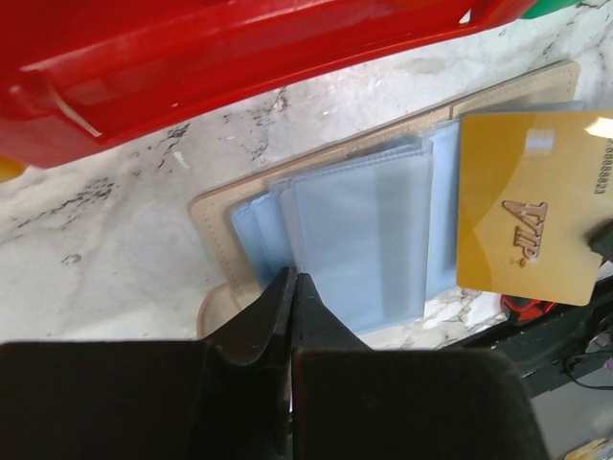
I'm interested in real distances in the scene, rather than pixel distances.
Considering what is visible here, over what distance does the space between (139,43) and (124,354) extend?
0.168ft

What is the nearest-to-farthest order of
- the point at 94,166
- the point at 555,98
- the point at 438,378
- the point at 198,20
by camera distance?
the point at 438,378, the point at 198,20, the point at 94,166, the point at 555,98

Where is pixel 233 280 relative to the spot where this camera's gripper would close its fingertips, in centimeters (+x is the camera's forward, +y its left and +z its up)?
(0.5, 2.5, 0.0)

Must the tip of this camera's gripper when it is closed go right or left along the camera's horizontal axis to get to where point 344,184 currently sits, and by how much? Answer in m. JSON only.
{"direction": "right", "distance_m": 0.019}

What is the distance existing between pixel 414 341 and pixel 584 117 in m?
0.153

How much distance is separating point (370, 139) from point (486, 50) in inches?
2.07

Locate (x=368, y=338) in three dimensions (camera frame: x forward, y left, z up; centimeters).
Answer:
(21.2, -3.4, -5.9)

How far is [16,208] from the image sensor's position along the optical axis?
0.111 meters

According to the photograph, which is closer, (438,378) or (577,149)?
(438,378)

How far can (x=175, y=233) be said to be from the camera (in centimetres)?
13.4

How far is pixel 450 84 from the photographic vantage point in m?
0.138

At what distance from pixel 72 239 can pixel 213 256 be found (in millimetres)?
47

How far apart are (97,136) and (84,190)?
0.164 feet

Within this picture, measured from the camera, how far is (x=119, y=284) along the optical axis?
13.7cm

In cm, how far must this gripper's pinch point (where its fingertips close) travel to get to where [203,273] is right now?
3.5

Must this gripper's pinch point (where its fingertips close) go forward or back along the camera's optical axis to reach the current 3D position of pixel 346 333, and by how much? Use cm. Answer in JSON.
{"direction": "back", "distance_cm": 6.4}

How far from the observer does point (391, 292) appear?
0.175 m

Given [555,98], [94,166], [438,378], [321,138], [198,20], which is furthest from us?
[555,98]

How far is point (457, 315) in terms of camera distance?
23.1 centimetres

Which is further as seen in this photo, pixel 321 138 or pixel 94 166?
pixel 321 138

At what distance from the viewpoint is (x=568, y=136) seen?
0.421 feet

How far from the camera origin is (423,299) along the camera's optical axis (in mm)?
187

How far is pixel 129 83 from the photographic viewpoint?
6.5cm

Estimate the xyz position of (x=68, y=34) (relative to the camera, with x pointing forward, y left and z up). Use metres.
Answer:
(0.057, 0.037, 0.031)

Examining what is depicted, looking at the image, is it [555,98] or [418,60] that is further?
[555,98]

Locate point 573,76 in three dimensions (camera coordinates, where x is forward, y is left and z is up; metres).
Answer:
(0.154, -0.109, 0.066)
